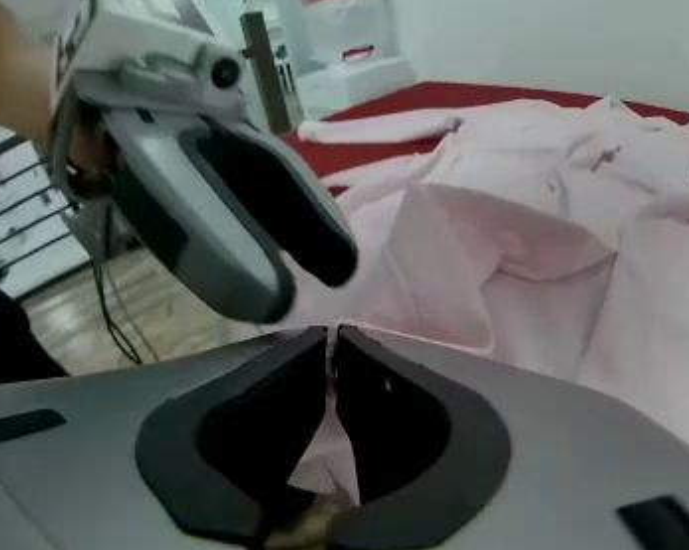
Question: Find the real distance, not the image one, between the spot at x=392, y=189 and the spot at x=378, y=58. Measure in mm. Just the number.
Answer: 680

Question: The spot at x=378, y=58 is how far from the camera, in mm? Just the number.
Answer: 745

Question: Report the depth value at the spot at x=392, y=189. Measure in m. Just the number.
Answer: 0.342

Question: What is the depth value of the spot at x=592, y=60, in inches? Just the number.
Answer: 16.9

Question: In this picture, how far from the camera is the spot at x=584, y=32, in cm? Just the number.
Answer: 40.0

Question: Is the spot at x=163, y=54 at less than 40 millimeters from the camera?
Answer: no

